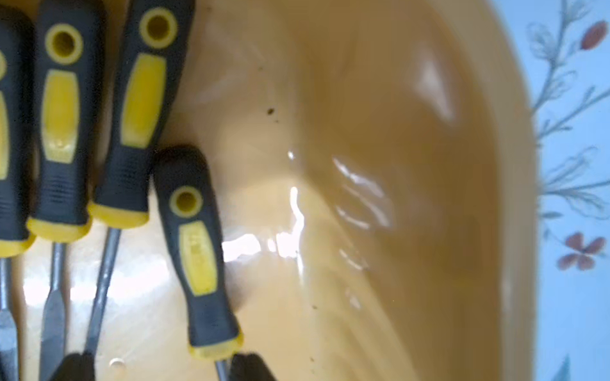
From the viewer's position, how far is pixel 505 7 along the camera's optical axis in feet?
0.44

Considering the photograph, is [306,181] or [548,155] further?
[548,155]

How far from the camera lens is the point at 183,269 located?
4.57 inches

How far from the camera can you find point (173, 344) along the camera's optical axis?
0.478ft

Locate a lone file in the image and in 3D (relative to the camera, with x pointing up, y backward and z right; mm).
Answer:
(197, 246), at (-14, -114, -29)

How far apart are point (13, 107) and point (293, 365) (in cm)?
12.1

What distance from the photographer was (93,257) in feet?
0.41

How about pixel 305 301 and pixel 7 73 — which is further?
pixel 305 301

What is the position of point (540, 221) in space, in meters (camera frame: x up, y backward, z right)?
(-0.007, -0.166, 0.069)

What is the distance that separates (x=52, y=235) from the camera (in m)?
0.10

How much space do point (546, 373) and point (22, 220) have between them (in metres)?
0.19

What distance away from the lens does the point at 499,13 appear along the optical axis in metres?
0.14

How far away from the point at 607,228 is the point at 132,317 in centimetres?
15.3

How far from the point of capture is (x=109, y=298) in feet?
0.43

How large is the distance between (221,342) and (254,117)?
61mm

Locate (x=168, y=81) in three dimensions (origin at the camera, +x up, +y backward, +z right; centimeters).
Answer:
(2.5, -9.9, -3.3)

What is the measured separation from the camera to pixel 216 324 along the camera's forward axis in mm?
126

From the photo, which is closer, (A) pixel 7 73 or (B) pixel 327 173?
(A) pixel 7 73
